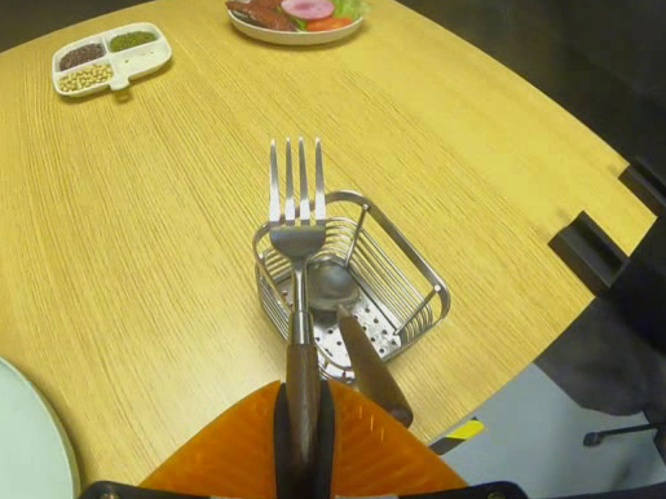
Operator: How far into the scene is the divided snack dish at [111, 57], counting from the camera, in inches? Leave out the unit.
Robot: 16.9
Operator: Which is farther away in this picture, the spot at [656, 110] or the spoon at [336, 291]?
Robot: spot at [656, 110]
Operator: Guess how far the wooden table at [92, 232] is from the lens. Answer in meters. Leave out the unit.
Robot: 0.300
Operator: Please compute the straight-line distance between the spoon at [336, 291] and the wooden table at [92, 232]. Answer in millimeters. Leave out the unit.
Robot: 202
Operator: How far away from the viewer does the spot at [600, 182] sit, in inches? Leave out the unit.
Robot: 14.3
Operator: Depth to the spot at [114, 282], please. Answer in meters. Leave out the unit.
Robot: 0.277
